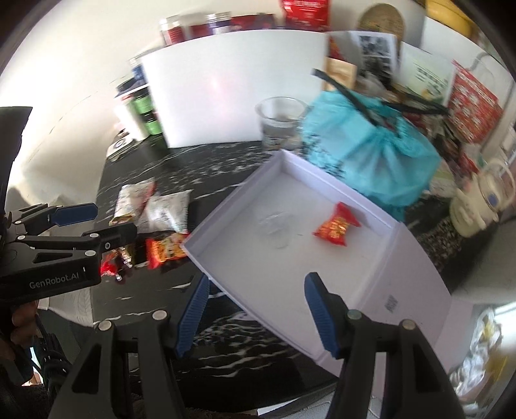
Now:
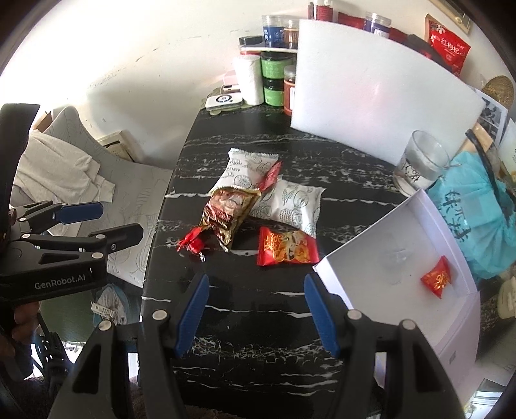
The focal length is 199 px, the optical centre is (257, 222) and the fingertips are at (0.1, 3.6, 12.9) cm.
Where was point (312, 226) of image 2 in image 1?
[181, 224]
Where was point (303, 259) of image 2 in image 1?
[182, 254]
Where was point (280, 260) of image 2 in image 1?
[163, 260]
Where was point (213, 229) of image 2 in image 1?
[119, 253]
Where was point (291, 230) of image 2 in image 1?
[170, 234]
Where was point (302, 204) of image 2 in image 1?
[166, 210]
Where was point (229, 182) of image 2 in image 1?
[120, 214]
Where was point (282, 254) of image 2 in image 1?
[163, 255]
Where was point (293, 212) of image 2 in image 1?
[163, 219]
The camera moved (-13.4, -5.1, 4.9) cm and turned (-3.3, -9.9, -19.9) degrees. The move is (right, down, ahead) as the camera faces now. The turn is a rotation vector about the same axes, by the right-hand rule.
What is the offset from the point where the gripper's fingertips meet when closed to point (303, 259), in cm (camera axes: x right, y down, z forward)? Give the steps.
Match in image 1: (182, 254)
Lens distortion: too large to triangulate
Estimated depth ≈ 25.7 cm
Right of the camera ≈ 6.2 cm
Down from the camera ≈ 5.1 cm
Offset = (right, down, depth) − fingertips = (6.2, 5.1, 25.7) − (0.1, 3.6, 12.9) = (6.1, 1.5, 12.8) cm
Between the fingers? no
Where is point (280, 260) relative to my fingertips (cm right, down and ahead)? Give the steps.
Match in image 1: (163, 260)
Lens distortion: too large to triangulate
Estimated depth ≈ 25.1 cm
Right of the camera ≈ 3.0 cm
Down from the camera ≈ 5.0 cm
Offset = (right, down, depth) − fingertips = (3.0, 5.0, 25.1) − (0.1, 3.6, 12.9) = (2.9, 1.4, 12.2) cm
Between the fingers? no
